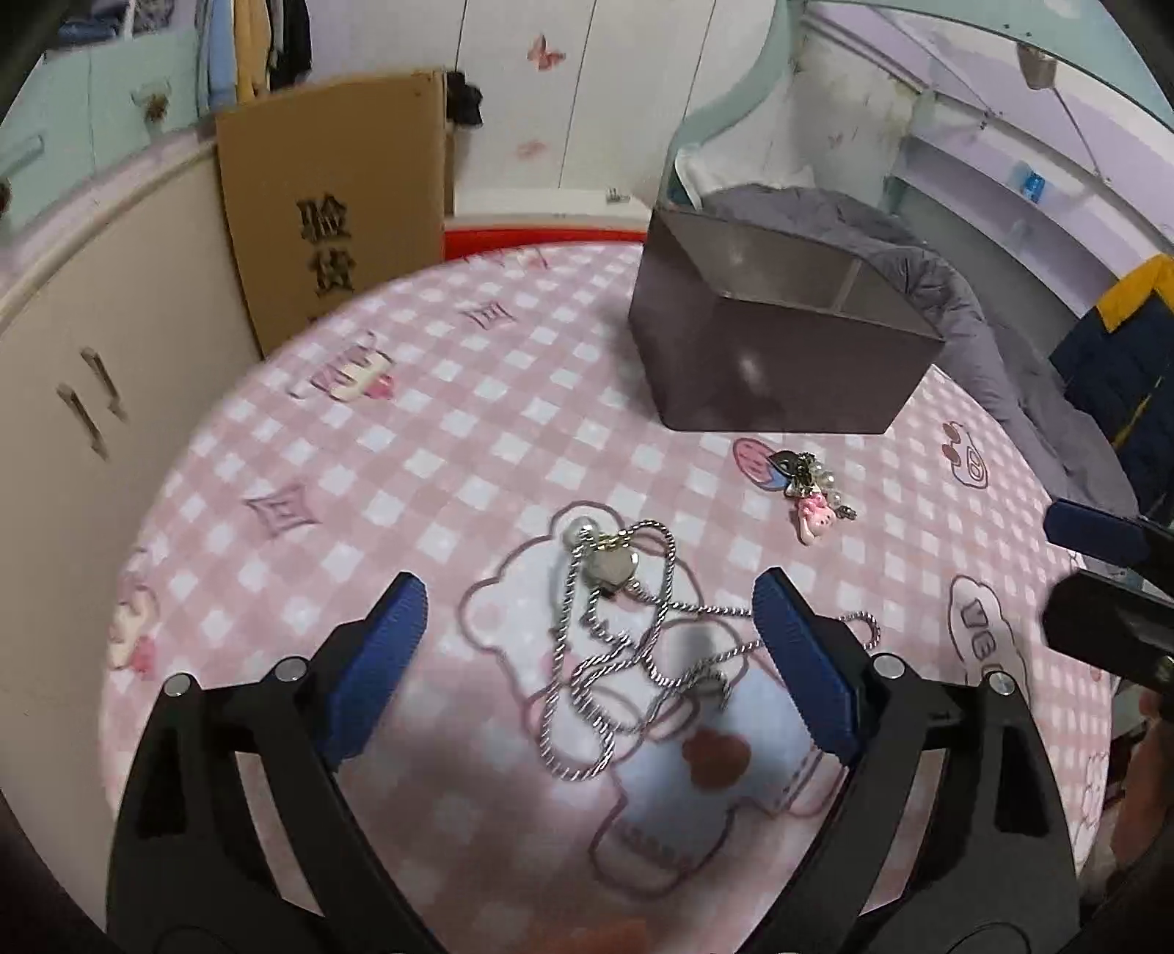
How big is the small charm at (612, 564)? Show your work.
Actual size: about 1.5 cm
Opposite edges: (597, 549), (628, 580)
Apparent size = sqrt((628 - 597)^2 + (580 - 549)^2) = 44 px
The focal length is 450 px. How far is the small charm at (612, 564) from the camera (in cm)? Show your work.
Distance from the camera = focal length * actual size / apparent size = 450 * 1.5 / 44 = 15.3 cm
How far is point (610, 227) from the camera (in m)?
1.231
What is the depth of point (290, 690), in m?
0.061
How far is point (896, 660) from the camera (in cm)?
6.6
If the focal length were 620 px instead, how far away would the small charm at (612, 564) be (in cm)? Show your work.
Distance from the camera = focal length * actual size / apparent size = 620 * 1.5 / 44 = 21.1 cm
